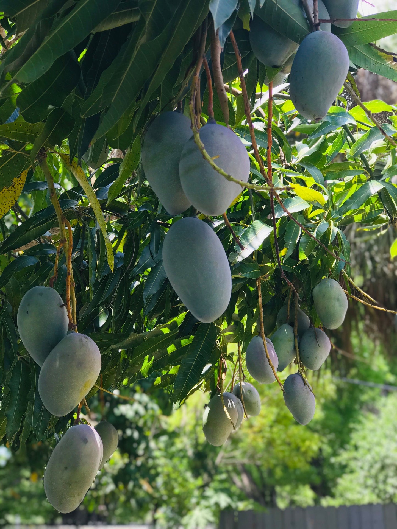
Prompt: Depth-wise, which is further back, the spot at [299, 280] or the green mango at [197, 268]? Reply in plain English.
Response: Of the spot at [299, 280] and the green mango at [197, 268], the one sitting further away is the spot at [299, 280].

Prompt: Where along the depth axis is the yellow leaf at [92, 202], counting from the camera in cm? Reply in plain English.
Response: In camera coordinates, the yellow leaf at [92, 202] has a depth of 115.1 centimeters.

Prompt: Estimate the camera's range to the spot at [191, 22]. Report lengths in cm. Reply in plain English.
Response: The depth of the spot at [191, 22] is 90.9 centimeters.

